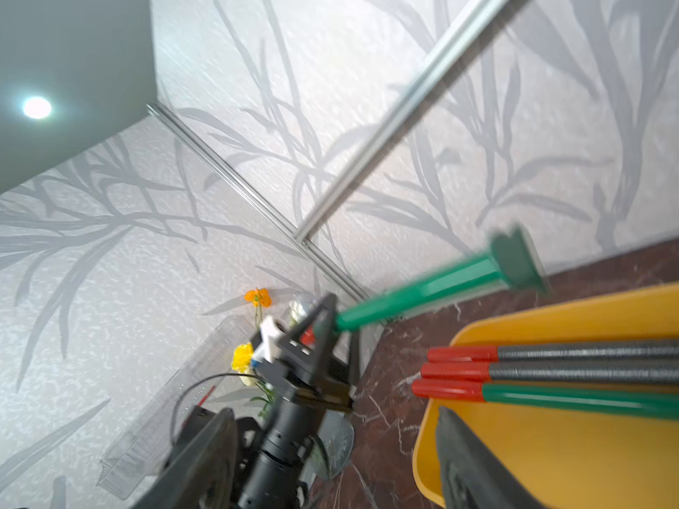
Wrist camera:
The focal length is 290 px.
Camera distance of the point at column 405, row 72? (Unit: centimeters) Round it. Approx. 47 cm.
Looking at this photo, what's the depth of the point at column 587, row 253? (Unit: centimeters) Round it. Approx. 51 cm.
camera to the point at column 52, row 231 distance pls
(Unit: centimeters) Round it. Approx. 64 cm.
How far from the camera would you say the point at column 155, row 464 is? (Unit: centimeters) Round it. Approx. 59 cm.
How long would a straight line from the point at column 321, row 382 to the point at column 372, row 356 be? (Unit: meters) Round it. Approx. 0.61 m.
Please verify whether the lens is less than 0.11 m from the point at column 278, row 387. No.
